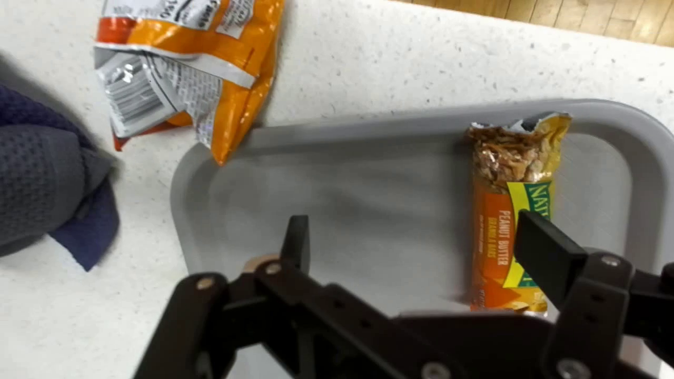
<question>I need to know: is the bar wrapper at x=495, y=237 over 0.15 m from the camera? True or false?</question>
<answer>true</answer>
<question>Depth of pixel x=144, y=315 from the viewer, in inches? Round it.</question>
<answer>13 in</answer>
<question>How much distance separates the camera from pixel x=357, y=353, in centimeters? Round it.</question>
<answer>8 cm</answer>
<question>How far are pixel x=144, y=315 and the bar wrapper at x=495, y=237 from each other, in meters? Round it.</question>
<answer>0.29 m</answer>
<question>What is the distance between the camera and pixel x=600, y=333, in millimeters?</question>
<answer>77 mm</answer>
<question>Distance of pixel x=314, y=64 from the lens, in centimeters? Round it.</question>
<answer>23 cm</answer>
